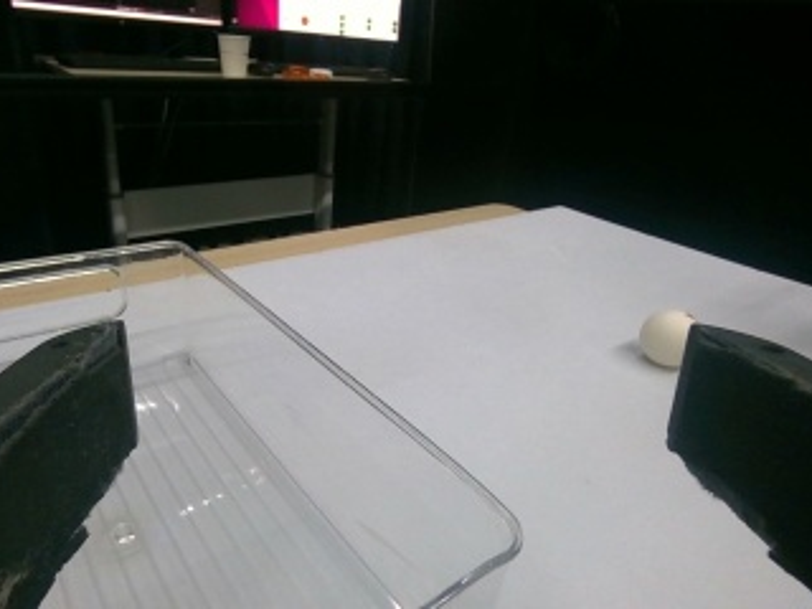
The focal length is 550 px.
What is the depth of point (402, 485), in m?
0.199
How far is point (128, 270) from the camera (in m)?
0.316
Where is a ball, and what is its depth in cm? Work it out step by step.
Location: (666, 338)
Edges: (655, 365), (671, 311)
Size in pixels = √((671 − 655)² + (365 − 311)²) = 56 px
Actual size ≈ 3.9 cm
Distance = focal length × actual size / size in pixels = 550 × 3.9 / 56 = 38.3 cm
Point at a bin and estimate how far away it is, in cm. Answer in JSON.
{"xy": [234, 468], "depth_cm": 27.6}
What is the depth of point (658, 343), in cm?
37.9
